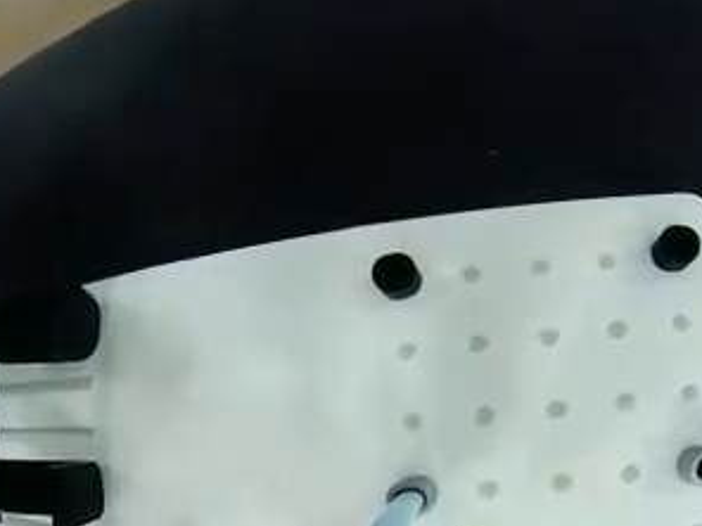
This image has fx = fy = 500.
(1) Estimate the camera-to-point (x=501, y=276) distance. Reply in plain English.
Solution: Somewhere near 138mm.
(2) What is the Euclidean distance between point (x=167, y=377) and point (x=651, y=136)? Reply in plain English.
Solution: Best guess: 182mm.
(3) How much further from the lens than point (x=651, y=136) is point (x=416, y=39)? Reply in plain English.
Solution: I'd say 37mm.
